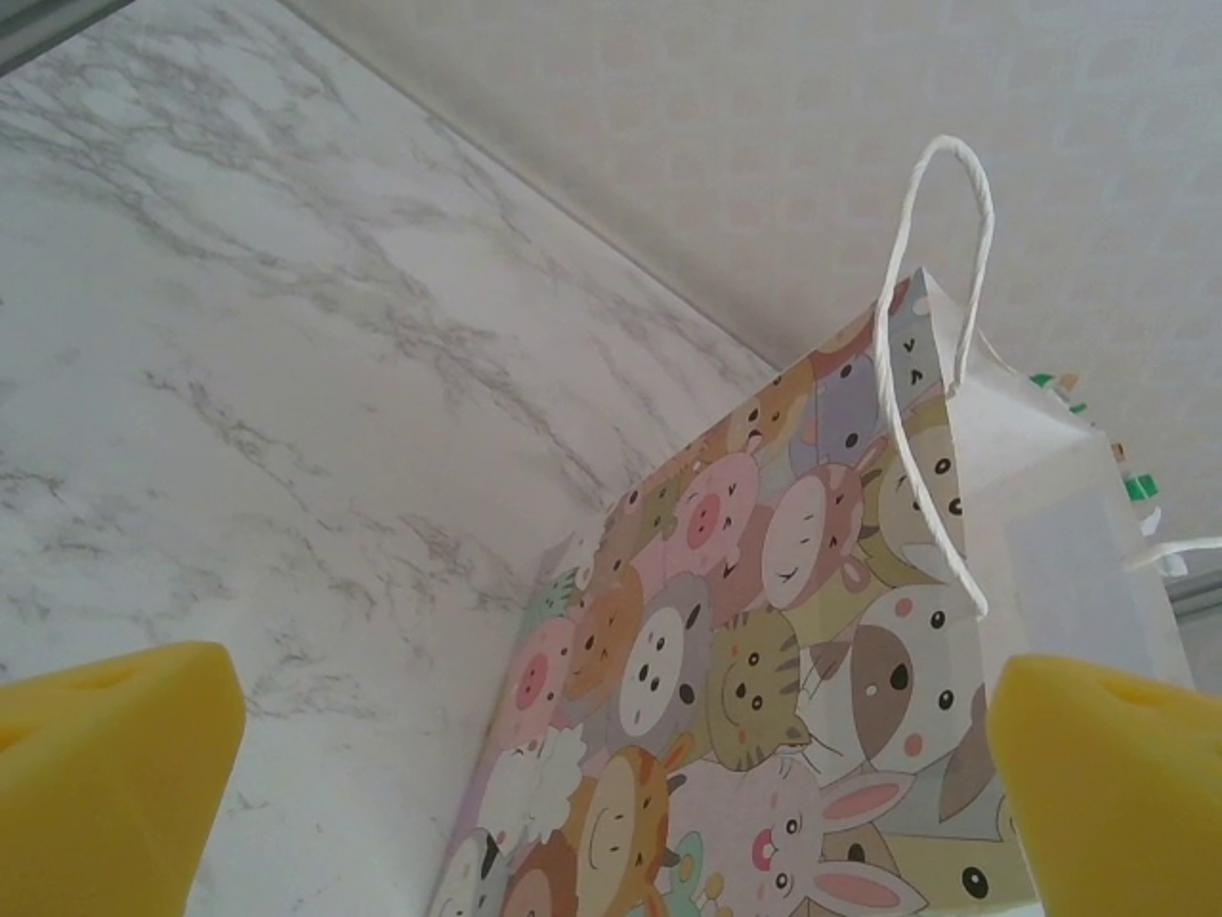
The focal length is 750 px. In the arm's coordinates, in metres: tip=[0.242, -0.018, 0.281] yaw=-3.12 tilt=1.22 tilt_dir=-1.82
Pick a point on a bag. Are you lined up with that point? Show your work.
Bag: at (736, 726)
Going straight down, the gripper lands at: (185, 873)
Offset right in the image ≈ 0.110 m
Offset up in the image ≈ 0.034 m
Image right, in the arm's axes = (cos(yaw), sin(yaw)) = (cos(-3.12), sin(-3.12)) = (-1.000, -0.022)
Image up, in the arm's axes = (-sin(yaw), cos(yaw)) = (0.022, -1.000)
Move = offset right * image right + offset up * image up = 0.110 * (-1.000, -0.022) + 0.034 * (0.022, -1.000) = (-0.109, -0.036) m
Goal = tip + move = (0.242, -0.018) + (-0.109, -0.036) = (0.133, -0.054) m
Distance to move = sqrt((-0.109)^2 + (-0.036)^2) = 0.115 m
Lined up (within 0.02 m)? 0.115 >= 0.02, so no
